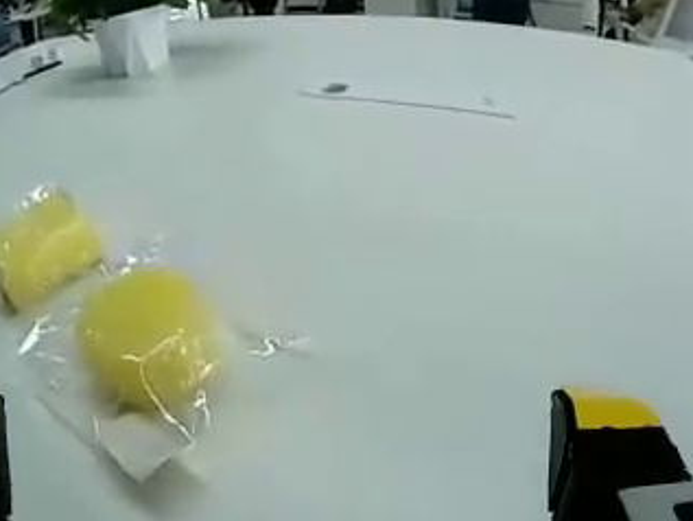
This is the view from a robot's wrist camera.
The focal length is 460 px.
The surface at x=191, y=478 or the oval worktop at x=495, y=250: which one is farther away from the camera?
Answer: the oval worktop at x=495, y=250
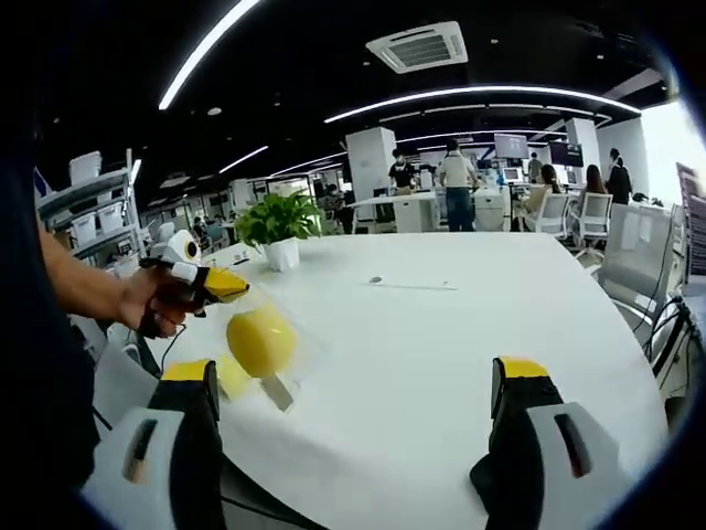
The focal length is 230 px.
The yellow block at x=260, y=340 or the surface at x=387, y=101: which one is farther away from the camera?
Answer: the surface at x=387, y=101
